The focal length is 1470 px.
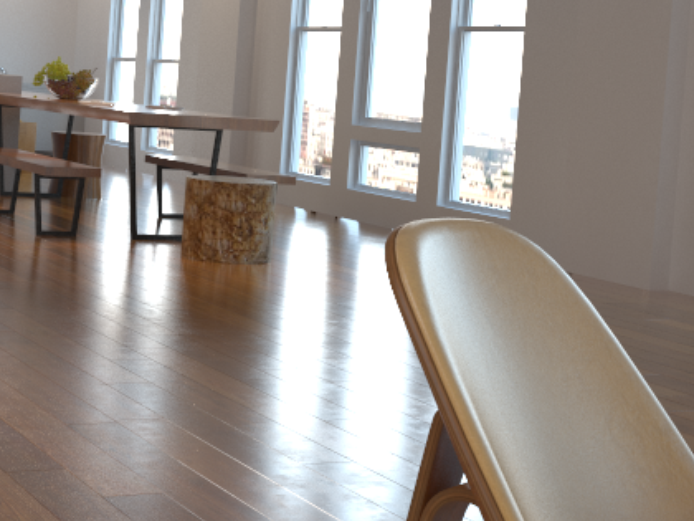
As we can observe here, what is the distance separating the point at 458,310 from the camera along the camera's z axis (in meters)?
1.89

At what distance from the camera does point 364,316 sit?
593cm

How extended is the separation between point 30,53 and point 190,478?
1185cm

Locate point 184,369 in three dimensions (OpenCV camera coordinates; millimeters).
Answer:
(-505, 337, 4562)

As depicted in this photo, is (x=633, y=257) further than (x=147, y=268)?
Yes

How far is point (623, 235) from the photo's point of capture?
7726 mm

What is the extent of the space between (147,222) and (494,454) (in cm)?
733

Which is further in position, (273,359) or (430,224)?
(273,359)

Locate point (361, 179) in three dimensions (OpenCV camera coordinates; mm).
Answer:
(95, -565, 10250)

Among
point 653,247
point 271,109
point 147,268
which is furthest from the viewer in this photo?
point 271,109

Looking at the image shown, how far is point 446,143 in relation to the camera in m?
9.32

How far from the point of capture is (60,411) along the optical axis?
12.7ft

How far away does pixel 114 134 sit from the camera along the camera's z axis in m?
14.1

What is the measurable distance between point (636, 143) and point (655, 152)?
0.14 m

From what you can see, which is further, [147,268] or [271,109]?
[271,109]

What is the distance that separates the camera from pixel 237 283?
657 centimetres

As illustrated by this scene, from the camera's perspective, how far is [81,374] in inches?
171

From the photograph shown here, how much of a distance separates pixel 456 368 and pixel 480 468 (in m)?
0.13

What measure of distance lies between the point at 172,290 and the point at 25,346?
1539 millimetres

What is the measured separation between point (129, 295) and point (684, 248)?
301 centimetres

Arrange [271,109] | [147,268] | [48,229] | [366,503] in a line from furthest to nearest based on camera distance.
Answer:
[271,109]
[48,229]
[147,268]
[366,503]

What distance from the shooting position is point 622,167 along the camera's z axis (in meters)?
7.73

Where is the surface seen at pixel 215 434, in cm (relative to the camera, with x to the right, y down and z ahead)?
(-34, 44, 378)
